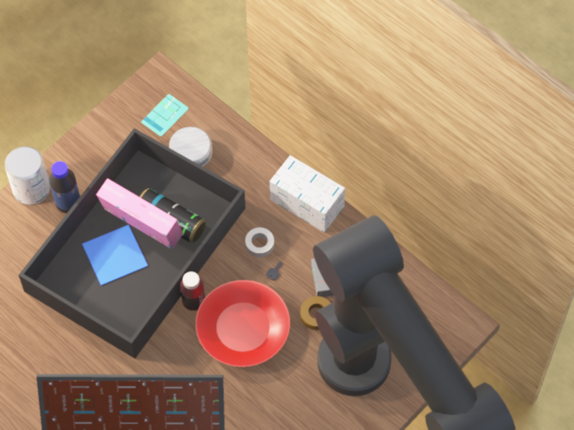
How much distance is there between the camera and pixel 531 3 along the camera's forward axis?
4.634 meters

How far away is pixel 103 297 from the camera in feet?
10.554

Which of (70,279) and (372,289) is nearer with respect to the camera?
(372,289)

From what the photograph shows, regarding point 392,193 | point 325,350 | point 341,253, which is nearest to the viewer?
point 341,253

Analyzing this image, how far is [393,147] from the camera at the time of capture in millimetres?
3646

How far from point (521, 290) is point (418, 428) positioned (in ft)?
1.838

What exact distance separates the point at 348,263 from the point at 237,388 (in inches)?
20.23

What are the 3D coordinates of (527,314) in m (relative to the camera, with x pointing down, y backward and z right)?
(0.223, -3.745, 0.535)

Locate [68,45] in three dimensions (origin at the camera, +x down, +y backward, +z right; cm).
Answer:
(-46.2, -457.8, -59.5)

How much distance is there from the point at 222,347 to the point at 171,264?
0.661 ft

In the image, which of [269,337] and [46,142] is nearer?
[269,337]

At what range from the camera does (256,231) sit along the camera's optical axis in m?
3.263

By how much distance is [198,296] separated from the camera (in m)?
3.157

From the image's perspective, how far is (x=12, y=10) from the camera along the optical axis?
4.632 m

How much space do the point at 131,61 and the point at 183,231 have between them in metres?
1.410

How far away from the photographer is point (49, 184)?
3.328 meters

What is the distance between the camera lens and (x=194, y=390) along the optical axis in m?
2.959
